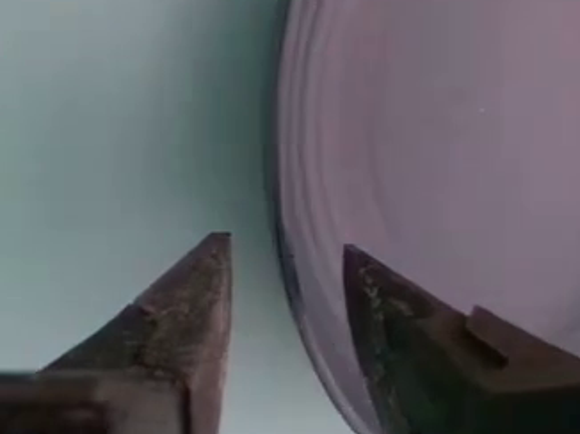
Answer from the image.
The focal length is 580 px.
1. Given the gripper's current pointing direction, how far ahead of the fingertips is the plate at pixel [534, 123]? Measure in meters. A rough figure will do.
0.05 meters
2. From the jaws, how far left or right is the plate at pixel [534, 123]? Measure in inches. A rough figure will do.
Right 3 inches
